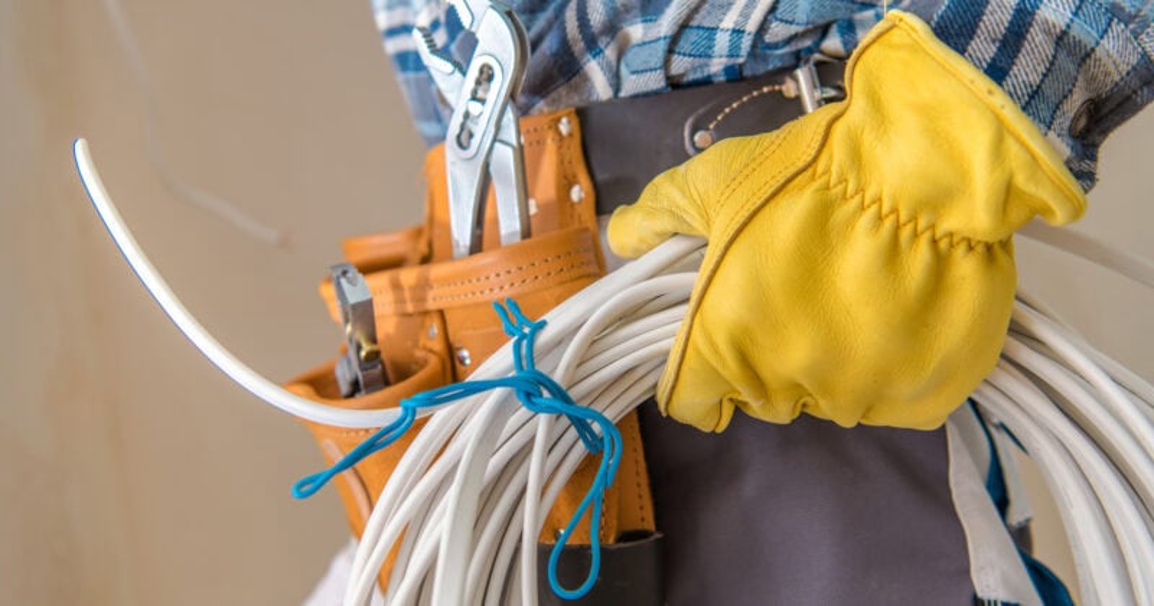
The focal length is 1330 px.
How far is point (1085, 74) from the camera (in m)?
0.64
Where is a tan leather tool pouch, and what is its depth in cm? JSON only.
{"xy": [466, 319], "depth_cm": 69.6}
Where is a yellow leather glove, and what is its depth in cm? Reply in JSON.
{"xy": [856, 246], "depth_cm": 56.4}
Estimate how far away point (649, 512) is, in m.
0.70
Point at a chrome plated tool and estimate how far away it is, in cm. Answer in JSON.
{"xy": [357, 335], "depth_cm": 70.6}
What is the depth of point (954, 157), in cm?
54.3
